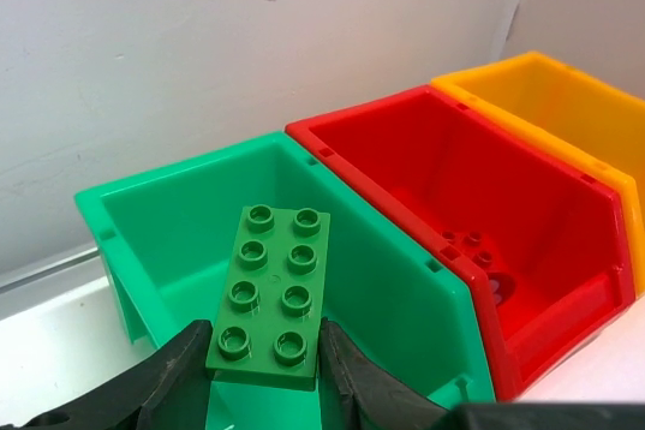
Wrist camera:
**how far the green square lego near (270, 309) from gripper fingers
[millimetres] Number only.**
13

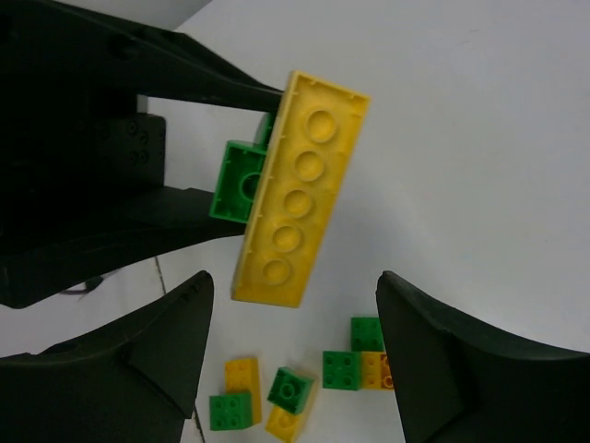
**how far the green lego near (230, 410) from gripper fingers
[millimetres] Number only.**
263

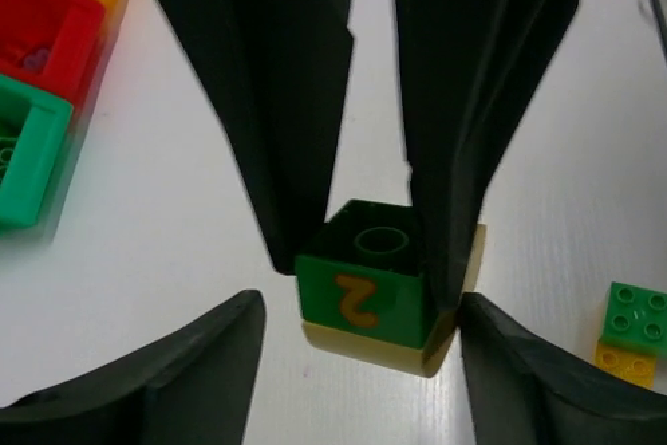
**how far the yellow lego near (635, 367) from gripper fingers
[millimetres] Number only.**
203

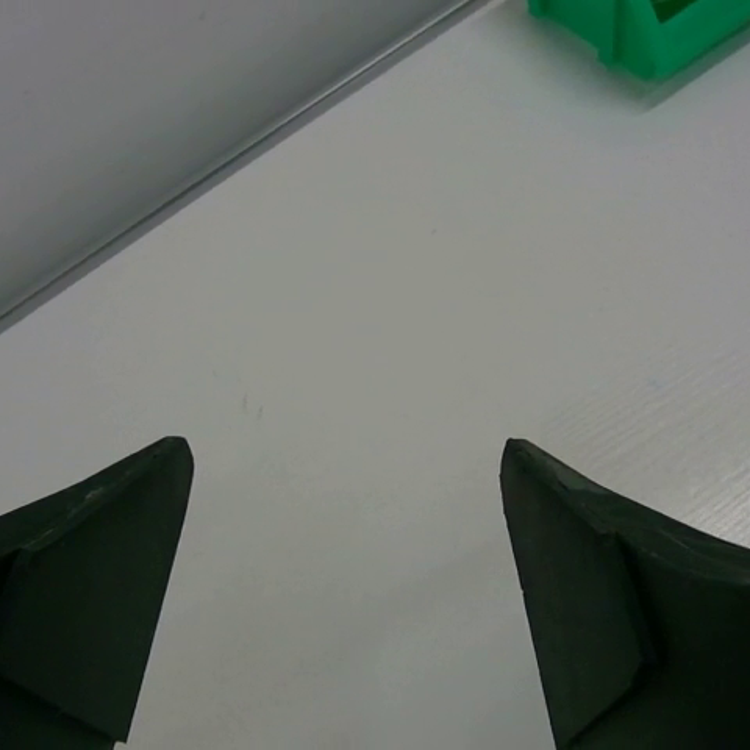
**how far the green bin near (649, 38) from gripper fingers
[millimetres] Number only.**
398

